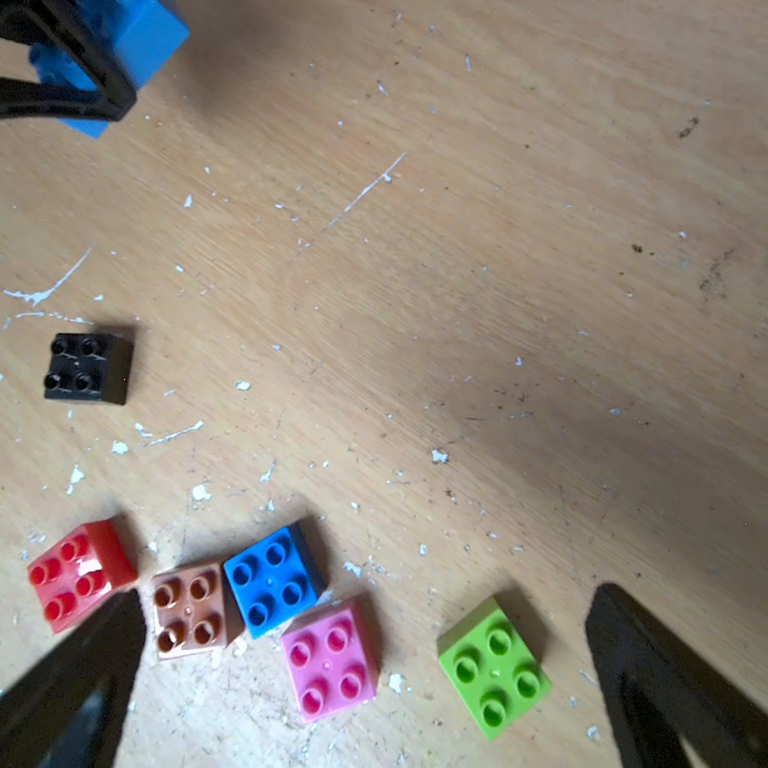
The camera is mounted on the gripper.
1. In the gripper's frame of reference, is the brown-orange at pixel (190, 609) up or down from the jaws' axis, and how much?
down by 9.4 centimetres
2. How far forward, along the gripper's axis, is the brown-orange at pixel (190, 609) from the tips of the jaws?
6.8 centimetres
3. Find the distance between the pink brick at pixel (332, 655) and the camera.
18.8 centimetres
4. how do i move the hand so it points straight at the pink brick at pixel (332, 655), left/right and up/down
left by 0.9 centimetres; down by 10.0 centimetres
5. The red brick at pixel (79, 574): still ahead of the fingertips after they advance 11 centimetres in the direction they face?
no
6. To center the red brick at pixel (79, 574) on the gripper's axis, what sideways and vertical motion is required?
left by 12.3 centimetres; down by 8.9 centimetres
